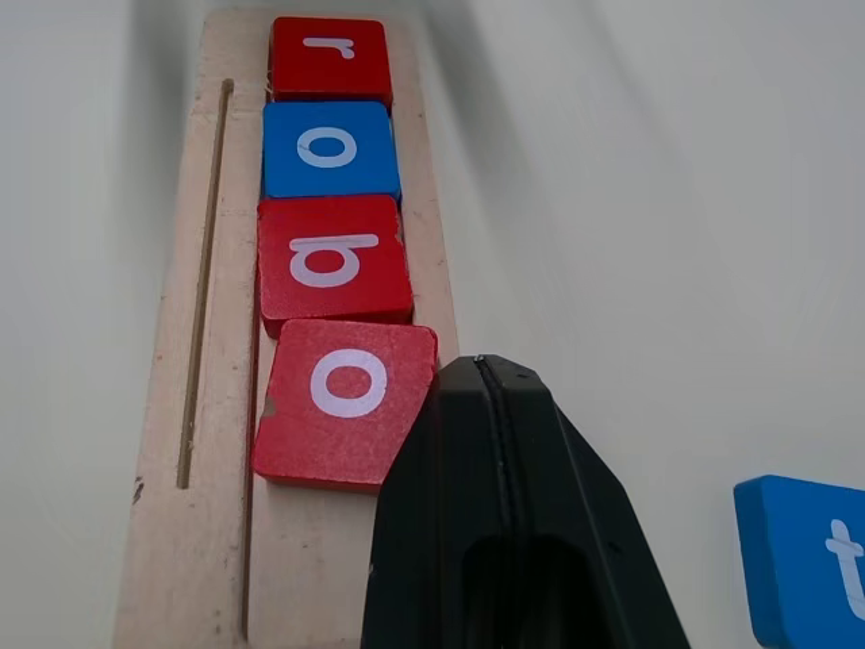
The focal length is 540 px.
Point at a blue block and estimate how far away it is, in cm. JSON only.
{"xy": [326, 148], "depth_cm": 11.4}
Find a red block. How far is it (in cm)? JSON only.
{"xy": [349, 381], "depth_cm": 8.9}
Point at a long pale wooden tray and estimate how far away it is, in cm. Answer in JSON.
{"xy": [241, 561], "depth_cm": 8.1}
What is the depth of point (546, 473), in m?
0.064
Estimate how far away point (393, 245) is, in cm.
10.5
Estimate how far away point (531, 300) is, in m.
0.129
